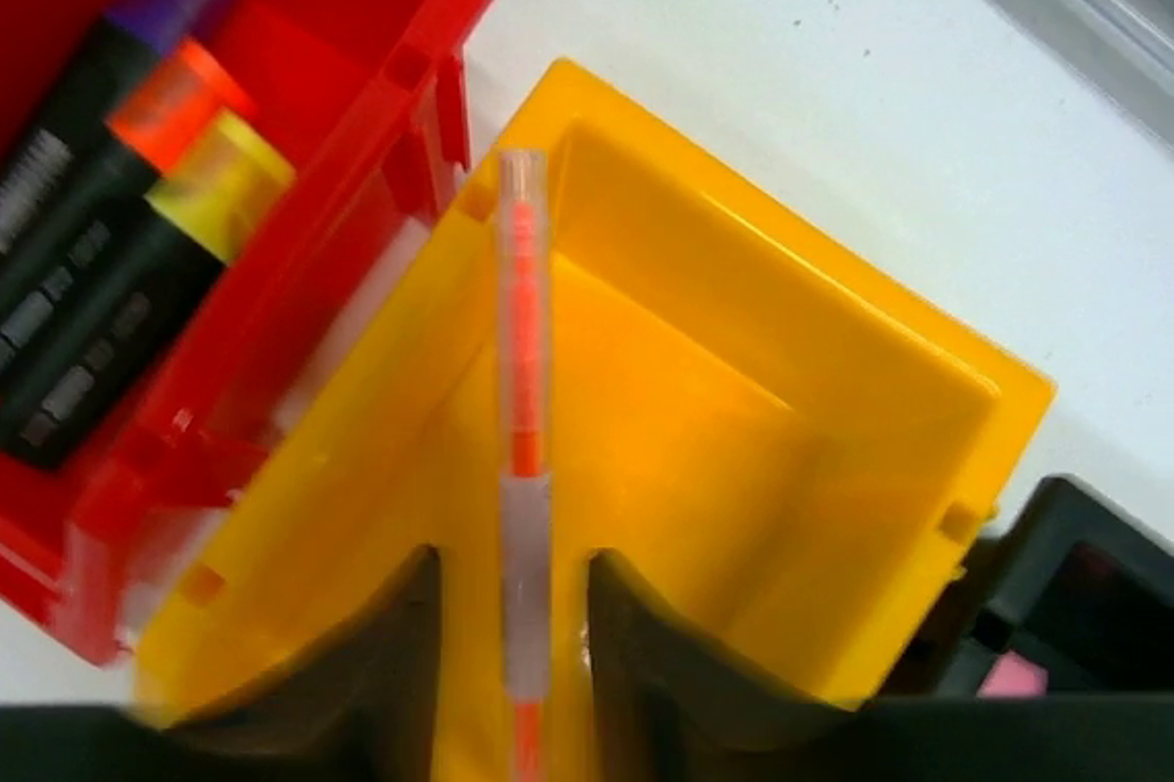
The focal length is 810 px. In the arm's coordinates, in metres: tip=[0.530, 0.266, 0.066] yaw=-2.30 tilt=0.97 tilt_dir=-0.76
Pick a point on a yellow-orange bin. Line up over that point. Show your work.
Yellow-orange bin: at (791, 441)
Where the gripper would land: (514, 567)
Offset right in the picture ≈ 0.081 m
Offset up in the picture ≈ 0.032 m
Picture right, in the arm's axes = (cos(yaw), sin(yaw)) = (cos(-2.30), sin(-2.30)) = (-0.666, -0.746)
Picture up, in the arm's axes = (-sin(yaw), cos(yaw)) = (0.746, -0.666)
Move = offset right × picture right + offset up × picture up = 0.081 × (-0.666, -0.746) + 0.032 × (0.746, -0.666) = (-0.030, -0.082) m
Goal = tip + move = (0.530, 0.266) + (-0.030, -0.082) = (0.500, 0.184) m
Distance to move = √((-0.030)² + (-0.082)²) = 0.087 m
Lined up before the move (within 0.02 m)? 0.087 ≥ 0.02, so no
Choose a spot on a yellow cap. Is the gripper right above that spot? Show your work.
Yellow cap: at (233, 178)
Where the gripper would land: (514, 567)
Offset right in the picture ≈ -0.071 m
Offset up in the picture ≈ 0.100 m
Picture right, in the arm's axes = (cos(yaw), sin(yaw)) = (cos(-2.30), sin(-2.30)) = (-0.666, -0.746)
Picture up, in the arm's axes = (-sin(yaw), cos(yaw)) = (0.746, -0.666)
Move = offset right × picture right + offset up × picture up = -0.071 × (-0.666, -0.746) + 0.100 × (0.746, -0.666) = (0.122, -0.014) m
Goal = tip + move = (0.530, 0.266) + (0.122, -0.014) = (0.652, 0.252) m
Distance to move = √(0.122² + (-0.014)²) = 0.123 m
Lined up (within 0.02 m)? 0.123 ≥ 0.02, so no
